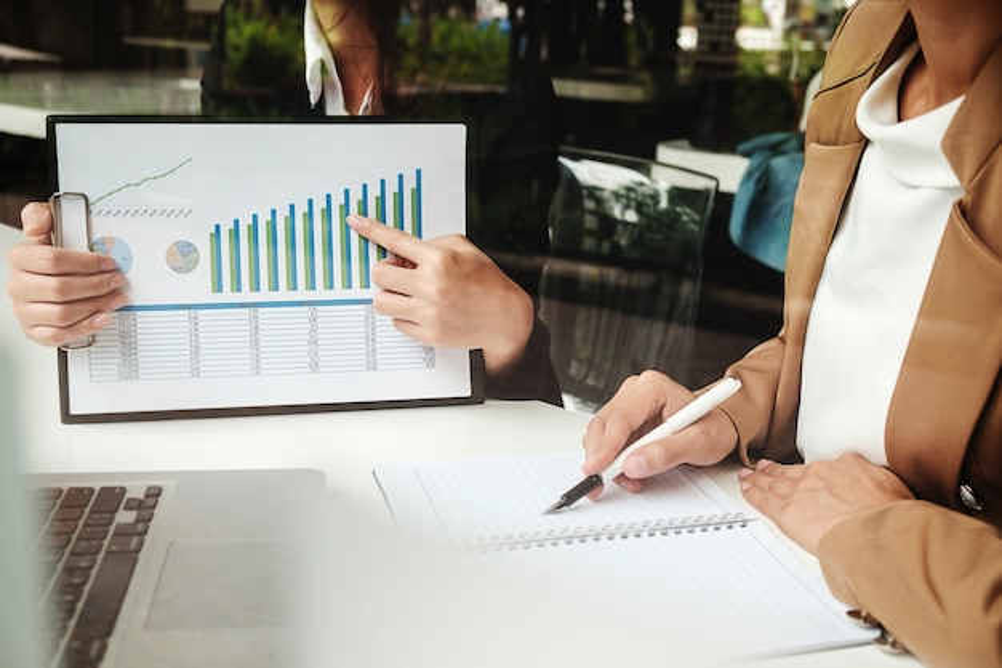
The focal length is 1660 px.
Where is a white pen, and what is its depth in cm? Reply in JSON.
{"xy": [652, 436], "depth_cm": 89.9}
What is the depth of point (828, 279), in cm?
93.1
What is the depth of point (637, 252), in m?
1.152
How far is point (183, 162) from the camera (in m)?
0.922
